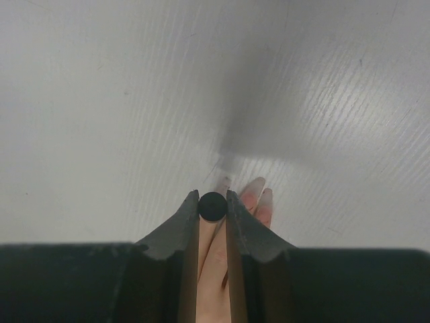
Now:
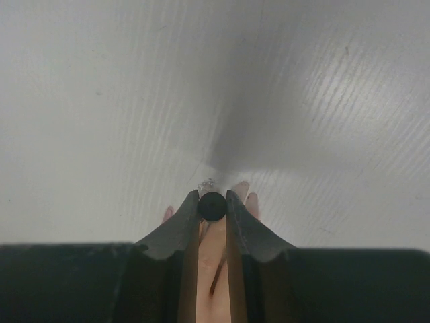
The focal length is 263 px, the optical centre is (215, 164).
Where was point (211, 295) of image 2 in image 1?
[223, 288]
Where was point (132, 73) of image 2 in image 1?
[160, 75]
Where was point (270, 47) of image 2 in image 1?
[291, 56]
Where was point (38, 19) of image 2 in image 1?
[76, 23]
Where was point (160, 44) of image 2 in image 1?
[189, 50]
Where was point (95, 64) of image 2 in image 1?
[125, 65]
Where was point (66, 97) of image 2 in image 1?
[94, 95]
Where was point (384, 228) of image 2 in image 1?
[389, 229]
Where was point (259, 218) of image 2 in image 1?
[271, 215]
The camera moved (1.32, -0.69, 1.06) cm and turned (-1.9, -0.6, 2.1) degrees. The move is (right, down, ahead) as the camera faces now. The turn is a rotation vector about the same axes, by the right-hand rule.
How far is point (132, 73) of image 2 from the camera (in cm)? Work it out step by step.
Same point in image 1: (160, 75)
Lens distortion: small
Without the rotation = (160, 75) rotated by (1.9, 0.6, -2.1) degrees = (159, 67)
Parallax in x = 159 − 132 = 27 px
Pixels from centre = 159 − 215 = -56 px
Depth = (focal length × move right − pixels from centre × move ahead) / parallax = (263 × 1.32 − (-56) × 1.06) / 27 = (347.16 − (-59.36)) / 27 = 406.52 / 27 = 15.1 cm
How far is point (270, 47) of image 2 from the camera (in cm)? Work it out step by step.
Same point in image 1: (291, 56)
Lens distortion: small
Without the rotation = (291, 56) rotated by (1.9, 0.6, -2.1) degrees = (291, 42)
Parallax in x = 291 − 270 = 21 px
Pixels from centre = 291 − 215 = 76 px
Depth = (focal length × move right − pixels from centre × move ahead) / parallax = (263 × 1.32 − 76 × 1.06) / 21 = (347.16 − 80.56) / 21 = 266.6 / 21 = 12.7 cm
